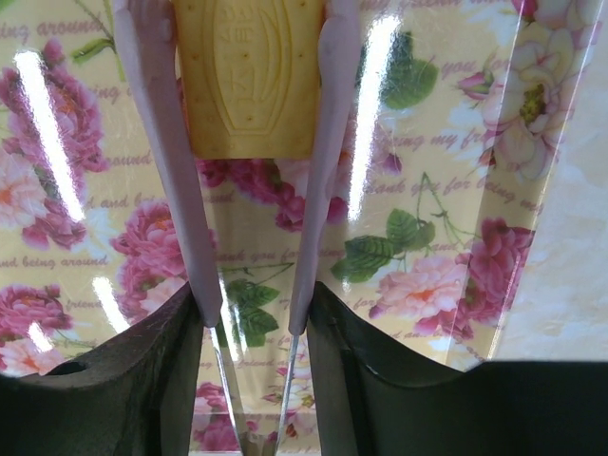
the yellow biscuit-like cake near (250,76) camera depth (meters): 0.10
the floral tray near (8,191) camera depth (meters): 0.13
the spot at pixel (319,343) camera depth (meters): 0.09
the spot at pixel (241,435) camera depth (meters): 0.20
the spot at pixel (55,189) camera depth (meters): 0.13
the spot at pixel (161,319) camera depth (meters): 0.10
3D distance between the floral tray near (8,191) and the spot at pixel (576,31) (meters): 0.16
the spot at pixel (484,171) distance from lens (meters): 0.13
